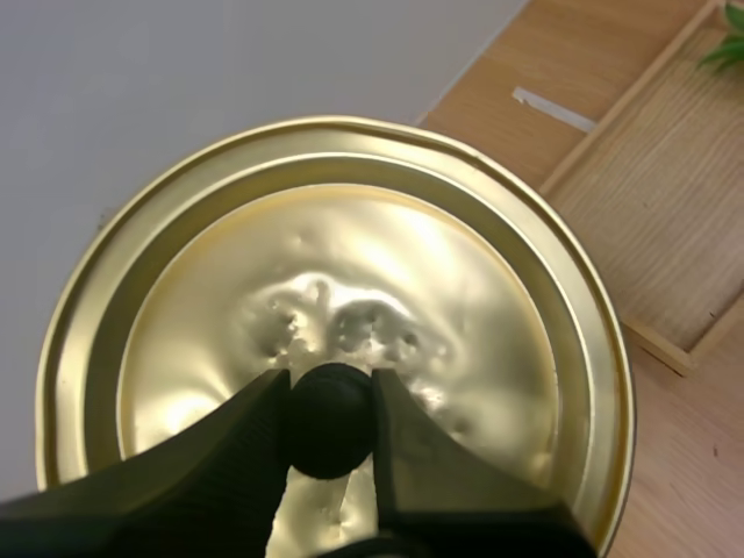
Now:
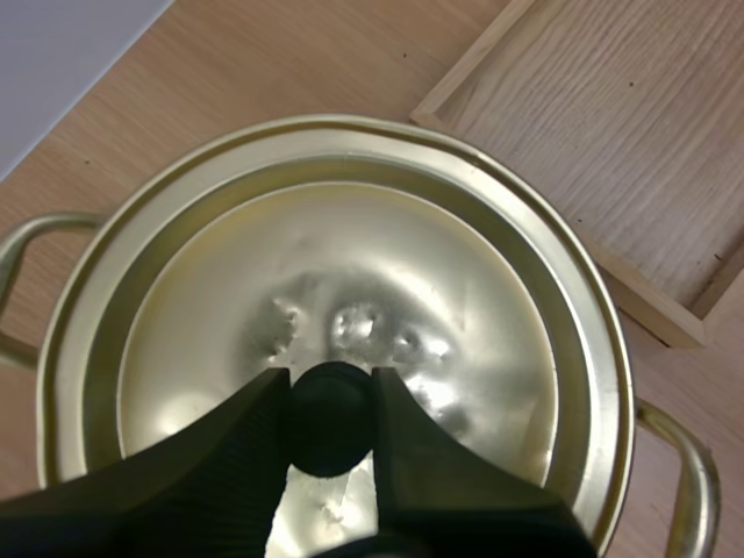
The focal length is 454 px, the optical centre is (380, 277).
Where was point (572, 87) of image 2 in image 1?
[605, 209]
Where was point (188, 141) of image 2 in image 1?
hidden
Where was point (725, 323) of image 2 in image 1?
[727, 361]
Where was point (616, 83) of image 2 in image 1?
[636, 204]
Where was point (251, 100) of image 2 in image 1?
hidden
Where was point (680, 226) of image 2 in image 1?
[683, 293]
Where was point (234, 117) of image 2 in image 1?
hidden
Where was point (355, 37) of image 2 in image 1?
hidden
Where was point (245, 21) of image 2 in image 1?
hidden
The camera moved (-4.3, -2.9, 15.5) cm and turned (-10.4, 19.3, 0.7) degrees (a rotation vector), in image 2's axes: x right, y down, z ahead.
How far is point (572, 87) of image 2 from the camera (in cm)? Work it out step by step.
Match in image 1: (605, 209)
Lens distortion: small
With the camera's turn undone = (605, 209) rotated by (10.4, -19.3, -0.7) degrees = (440, 130)
Shift in x = 440 - 572 = -132 px
Pixels from centre = 440 - 380 = 60 px
Depth = (focal length · move right - pixels from centre · move ahead) / shift = (454 · (-4.3) - 60 · 15.5) / (-132) = (-1952.2 - 930) / (-132) = -2882.2 / (-132) = 21.8 cm
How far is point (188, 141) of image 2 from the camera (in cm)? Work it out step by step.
Match in image 1: hidden, so can't triangulate
Depth by eye ≈ 23.0 cm
